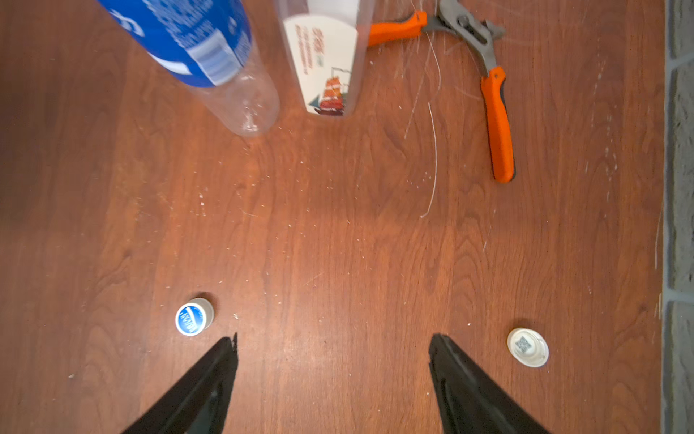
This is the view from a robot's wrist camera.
Q1. How much distance separates the camera from the spot at pixel (x=331, y=347)? Tell me briefly.
A1. The camera is 0.248 meters from the spot at pixel (x=331, y=347).

Q2. How far does the spot at pixel (x=429, y=292) lie from the point of view of this shot? Tell me briefly.
A2. Approximately 0.254 meters.

Q3. Please determine how far apart the spot at pixel (x=150, y=116) and the spot at pixel (x=485, y=235) are. Tell me briefly.
A3. That's roughly 0.377 meters.

Q4. What's the range from the camera to the spot at pixel (x=485, y=235)? Tell me briefly.
A4. 0.260 meters from the camera.

Q5. What's the z-distance of the spot at pixel (x=145, y=227) from the camera? Tell me briefly.
A5. I'd estimate 0.252 meters.

Q6. how far away is the spot at pixel (x=150, y=116) from the camera in this shot
Tell me briefly.
A6. 0.259 meters.

Q7. At what distance from the camera does the spot at pixel (x=485, y=42) appear? Tell me briefly.
A7. That's 0.251 meters.

